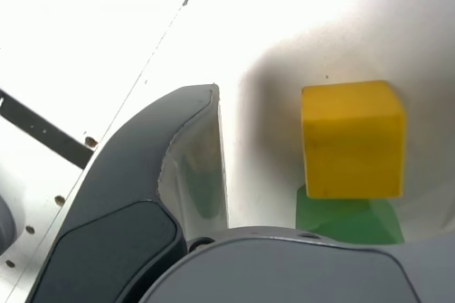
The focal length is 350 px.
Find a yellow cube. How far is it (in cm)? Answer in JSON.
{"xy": [354, 120], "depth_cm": 14.1}
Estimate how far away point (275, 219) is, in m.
0.222
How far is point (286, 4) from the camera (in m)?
0.165
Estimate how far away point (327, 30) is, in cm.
16.6
